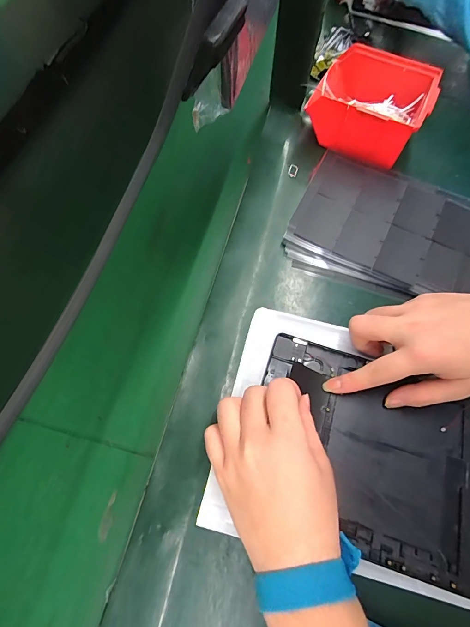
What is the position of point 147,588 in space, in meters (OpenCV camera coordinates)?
(-0.063, 0.198, 0.241)

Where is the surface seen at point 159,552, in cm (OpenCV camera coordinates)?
(-5.6, 17.9, 25.1)

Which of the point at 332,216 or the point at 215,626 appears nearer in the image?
the point at 215,626

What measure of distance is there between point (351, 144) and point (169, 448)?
0.400 m

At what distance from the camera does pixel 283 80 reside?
435 mm

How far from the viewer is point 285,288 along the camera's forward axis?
0.354m

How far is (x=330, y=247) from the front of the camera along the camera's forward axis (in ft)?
1.198

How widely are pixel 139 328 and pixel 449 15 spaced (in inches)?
22.11

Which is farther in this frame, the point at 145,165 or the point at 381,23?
the point at 381,23

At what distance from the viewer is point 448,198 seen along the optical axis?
1.285 feet

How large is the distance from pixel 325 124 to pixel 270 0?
135 millimetres

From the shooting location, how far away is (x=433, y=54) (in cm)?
53.4

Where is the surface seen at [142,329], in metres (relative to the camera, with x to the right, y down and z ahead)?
(-0.095, 0.016, 0.348)

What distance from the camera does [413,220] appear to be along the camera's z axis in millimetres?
380

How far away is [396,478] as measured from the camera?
0.908ft

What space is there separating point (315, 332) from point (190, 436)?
0.151m

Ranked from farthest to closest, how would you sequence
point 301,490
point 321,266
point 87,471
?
point 321,266 → point 87,471 → point 301,490

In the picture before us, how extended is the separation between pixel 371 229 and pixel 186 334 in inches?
9.23

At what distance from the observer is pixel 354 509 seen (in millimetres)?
266

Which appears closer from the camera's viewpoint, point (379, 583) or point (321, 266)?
point (379, 583)

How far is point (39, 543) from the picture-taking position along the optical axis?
0.261 metres

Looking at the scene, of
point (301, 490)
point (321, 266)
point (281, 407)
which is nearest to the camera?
point (301, 490)

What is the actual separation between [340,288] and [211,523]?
249mm
